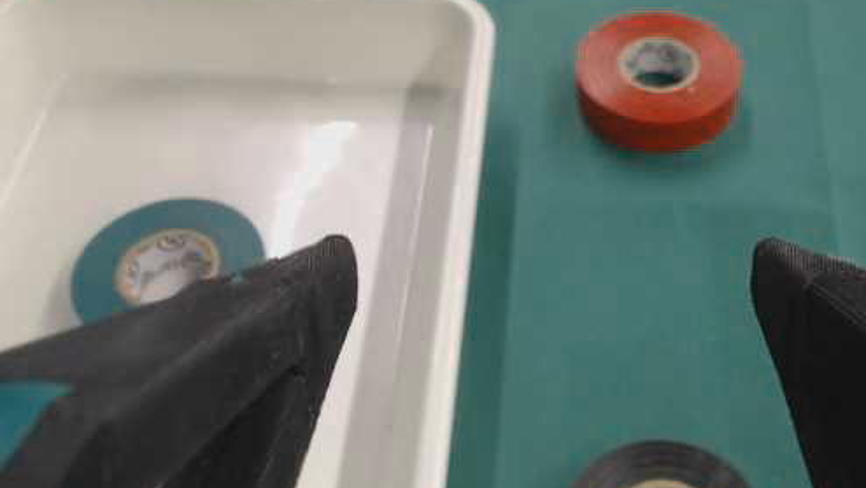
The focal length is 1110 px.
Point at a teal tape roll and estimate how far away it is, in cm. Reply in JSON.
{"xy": [172, 244], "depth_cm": 43.4}
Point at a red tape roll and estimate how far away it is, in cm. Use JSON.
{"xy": [660, 74], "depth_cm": 52.3}
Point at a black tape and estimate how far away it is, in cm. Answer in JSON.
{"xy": [640, 474], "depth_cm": 37.2}
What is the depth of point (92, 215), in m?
0.464
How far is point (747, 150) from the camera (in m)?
0.496
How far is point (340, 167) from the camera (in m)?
0.485
